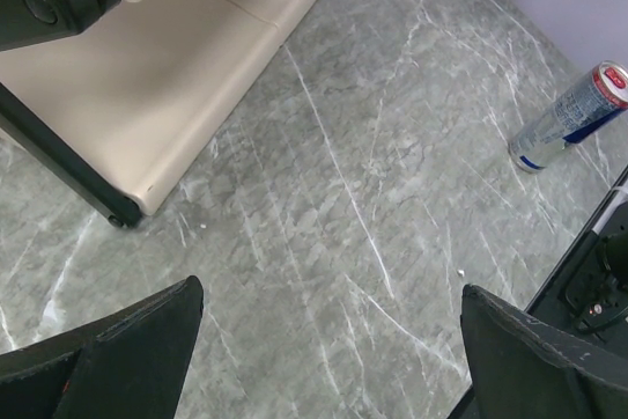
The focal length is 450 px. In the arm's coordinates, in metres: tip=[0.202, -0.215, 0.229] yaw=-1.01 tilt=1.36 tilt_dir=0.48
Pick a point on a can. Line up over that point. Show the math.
Can: pixel (607, 90)
Where the gripper would land: (235, 386)
Error right in the image ≈ 0.292 m
Error up in the image ≈ 0.268 m
Image right, in the arm's axes = (cos(yaw), sin(yaw)) = (cos(-1.01), sin(-1.01)) = (0.532, -0.847)
Image up, in the arm's axes = (-sin(yaw), cos(yaw)) = (0.847, 0.532)
Move = error right · image right + error up · image up = 0.292 · (0.532, -0.847) + 0.268 · (0.847, 0.532) = (0.382, -0.105) m
New position = tip + move = (0.202, -0.215) + (0.382, -0.105) = (0.584, -0.320) m
Distance to move = √(0.382² + (-0.105)²) = 0.396 m
Lined up before the move (within 0.02 m)? 0.396 ≥ 0.02, so no
